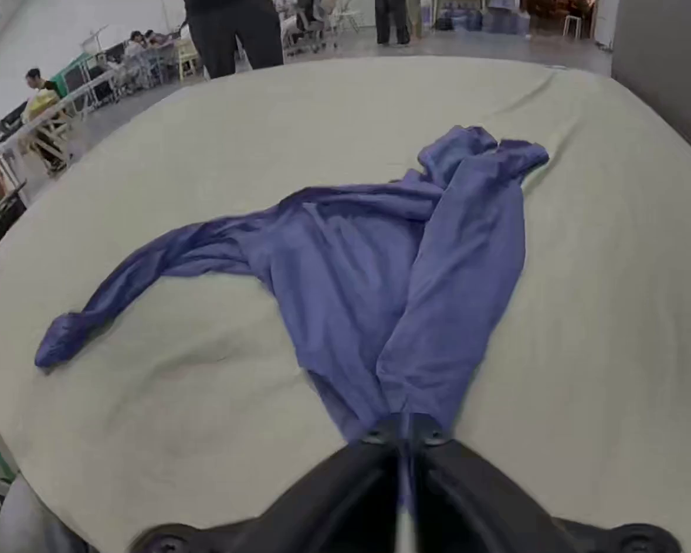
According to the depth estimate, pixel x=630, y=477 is 157mm from the camera.
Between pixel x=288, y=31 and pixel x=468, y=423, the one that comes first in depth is pixel x=468, y=423.
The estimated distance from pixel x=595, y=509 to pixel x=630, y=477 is 41mm.
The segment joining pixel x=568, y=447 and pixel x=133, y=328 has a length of 468mm.
